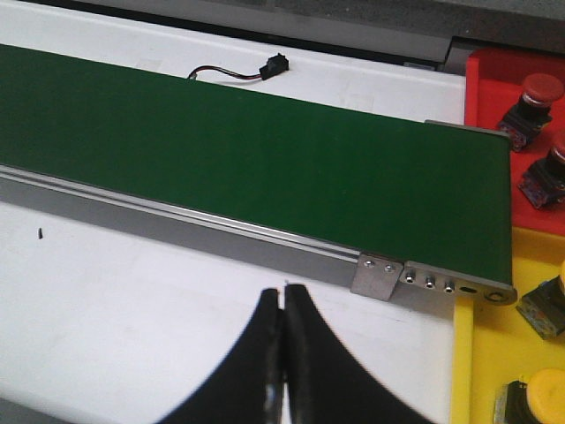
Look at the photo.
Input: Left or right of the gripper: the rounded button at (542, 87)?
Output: right
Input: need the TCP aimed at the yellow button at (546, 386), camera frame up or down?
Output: down
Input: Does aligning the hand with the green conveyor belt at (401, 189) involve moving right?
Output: yep
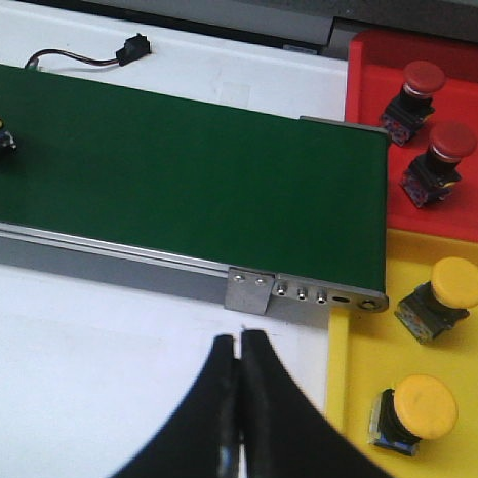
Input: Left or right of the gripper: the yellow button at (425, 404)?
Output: right
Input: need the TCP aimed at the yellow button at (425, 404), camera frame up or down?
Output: down
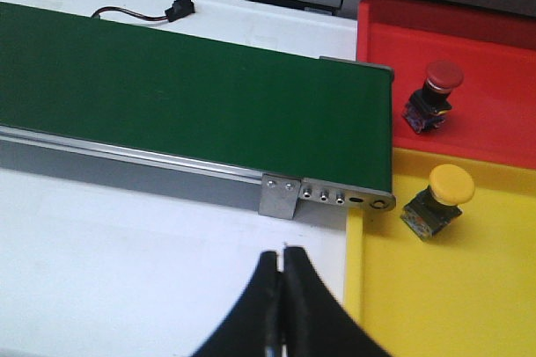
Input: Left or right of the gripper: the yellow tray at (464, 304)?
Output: right
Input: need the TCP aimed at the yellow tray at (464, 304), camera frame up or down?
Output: down
